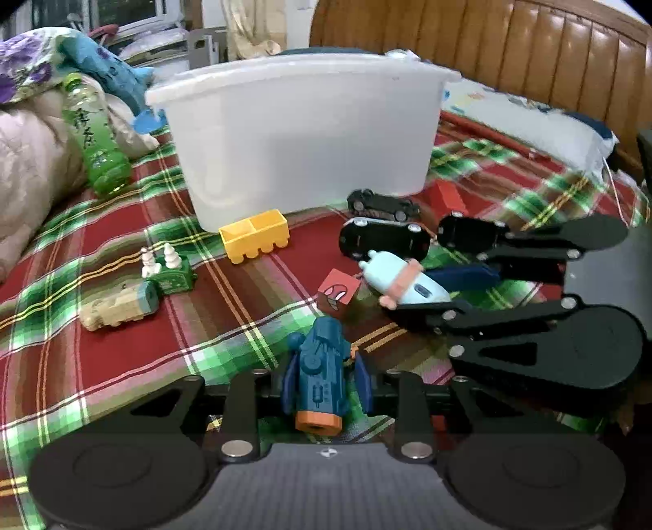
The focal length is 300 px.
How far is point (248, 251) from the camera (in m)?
0.217
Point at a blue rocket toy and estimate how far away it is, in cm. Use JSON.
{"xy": [320, 375], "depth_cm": 13.7}
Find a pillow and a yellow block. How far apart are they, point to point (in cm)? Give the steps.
Pillow: pixel (530, 122), depth ≈ 47.9 cm
Yellow block: pixel (255, 235), depth ≈ 21.1 cm
Gap across the image ≈ 60.1 cm
Depth gap = 47.9 - 21.1 = 26.8 cm
Distance = √(gap across the image² + depth gap²) = √(60.1² + 26.8²) = 65.8 cm
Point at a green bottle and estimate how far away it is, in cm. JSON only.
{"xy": [95, 139], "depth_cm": 28.1}
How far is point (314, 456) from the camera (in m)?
0.059
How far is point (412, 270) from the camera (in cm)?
18.4
